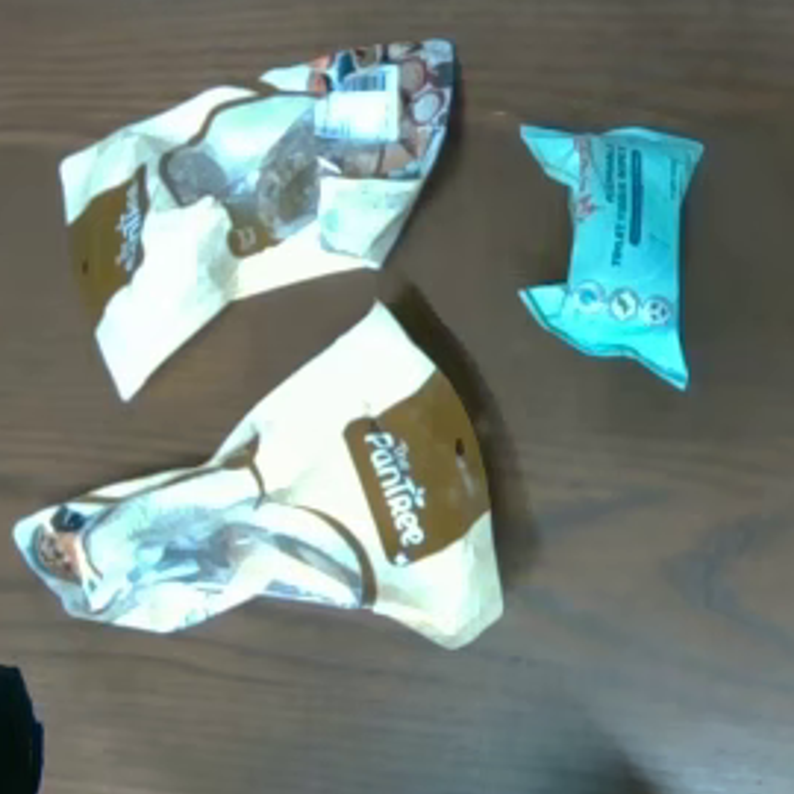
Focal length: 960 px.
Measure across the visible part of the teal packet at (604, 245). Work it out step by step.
True span: about 10.5 cm
Edge pixels: (597, 358), (612, 132)
Span in pixels = sqrt((612 - 597)^2 + (358 - 132)^2) = 226 px
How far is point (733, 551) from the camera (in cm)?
41.3
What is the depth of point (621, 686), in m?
0.409
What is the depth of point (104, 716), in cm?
44.9
